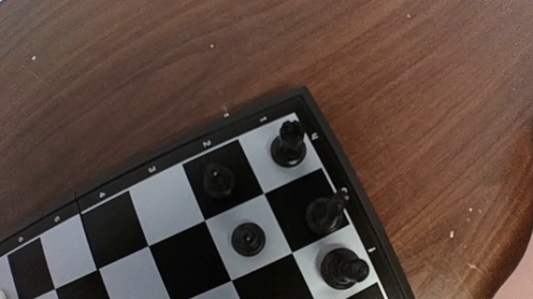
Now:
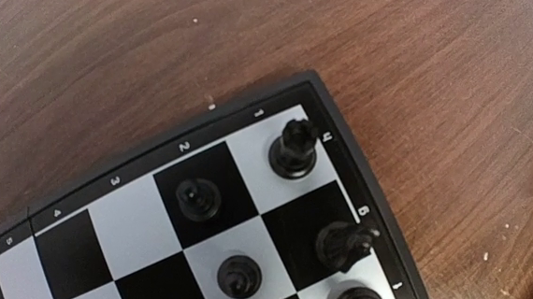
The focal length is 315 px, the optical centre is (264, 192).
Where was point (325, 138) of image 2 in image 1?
[313, 137]
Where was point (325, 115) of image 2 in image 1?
[313, 120]
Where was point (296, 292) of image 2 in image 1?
[292, 253]
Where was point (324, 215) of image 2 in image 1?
[312, 194]
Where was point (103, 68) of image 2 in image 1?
[136, 83]
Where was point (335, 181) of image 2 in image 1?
[320, 169]
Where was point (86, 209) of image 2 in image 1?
[127, 191]
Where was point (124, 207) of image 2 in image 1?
[159, 189]
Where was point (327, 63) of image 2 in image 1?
[317, 80]
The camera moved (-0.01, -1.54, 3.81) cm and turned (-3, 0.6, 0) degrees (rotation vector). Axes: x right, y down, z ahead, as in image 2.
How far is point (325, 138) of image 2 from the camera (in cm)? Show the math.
Match in image 1: (313, 137)
Lens distortion: small
Without the rotation = (313, 137) rotated by (3, -0.6, 0) degrees = (310, 120)
Shift in y = 120 − 138 = -18 px
Pixels from centre = 120 − 192 = -72 px
Depth = (focal length × move down − pixels from centre × move ahead) / shift = (315 × (-1.54) − (-72) × 3.81) / (-18) = (-485.1 − (-274.32)) / (-18) = -210.78 / (-18) = 11.7 cm
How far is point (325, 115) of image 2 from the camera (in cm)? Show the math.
Match in image 1: (313, 120)
Lens distortion: small
Without the rotation = (313, 120) rotated by (3, -0.6, 0) degrees = (310, 103)
Shift in x = 310 − 325 = -15 px
Pixels from centre = 310 − 264 = 46 px
Depth = (focal length × move right − pixels from centre × move ahead) / shift = (315 × (-0.01) − 46 × 3.81) / (-15) = (-3.15 − 175.26) / (-15) = -178.41 / (-15) = 11.9 cm
